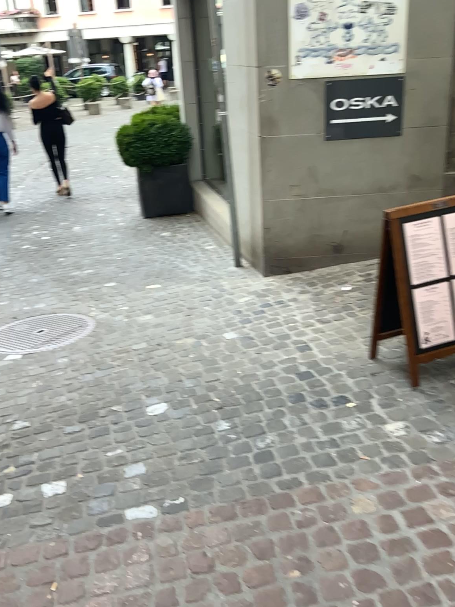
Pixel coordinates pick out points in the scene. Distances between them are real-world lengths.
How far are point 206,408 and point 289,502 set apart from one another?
0.83 m

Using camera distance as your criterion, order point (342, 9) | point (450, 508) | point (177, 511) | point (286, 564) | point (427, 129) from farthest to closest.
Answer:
point (427, 129)
point (342, 9)
point (177, 511)
point (450, 508)
point (286, 564)

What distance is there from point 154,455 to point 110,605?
32.4 inches

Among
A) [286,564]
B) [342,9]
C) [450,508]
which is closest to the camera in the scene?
[286,564]

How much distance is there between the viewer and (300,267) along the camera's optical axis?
4935 mm

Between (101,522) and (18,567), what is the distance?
0.31 meters

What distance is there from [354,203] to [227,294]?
120 centimetres

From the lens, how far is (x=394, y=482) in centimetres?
235

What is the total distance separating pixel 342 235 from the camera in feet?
16.0

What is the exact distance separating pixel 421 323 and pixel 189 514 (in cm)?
143

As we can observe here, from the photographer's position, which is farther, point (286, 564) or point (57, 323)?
point (57, 323)

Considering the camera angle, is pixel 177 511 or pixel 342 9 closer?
pixel 177 511

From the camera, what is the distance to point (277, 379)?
10.6ft

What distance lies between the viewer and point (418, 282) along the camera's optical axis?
2.94 meters

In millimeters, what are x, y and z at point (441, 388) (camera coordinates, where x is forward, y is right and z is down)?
(2947, 1023, 403)

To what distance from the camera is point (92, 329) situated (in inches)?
167

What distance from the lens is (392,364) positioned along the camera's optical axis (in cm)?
322

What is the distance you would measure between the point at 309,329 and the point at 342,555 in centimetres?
189

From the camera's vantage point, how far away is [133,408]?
3104mm

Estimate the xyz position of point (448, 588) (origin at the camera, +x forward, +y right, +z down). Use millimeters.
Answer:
(1839, 660, 852)

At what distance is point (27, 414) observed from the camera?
3.16m

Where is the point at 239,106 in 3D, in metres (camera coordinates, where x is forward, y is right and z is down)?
(4.75, 0.09, -1.49)
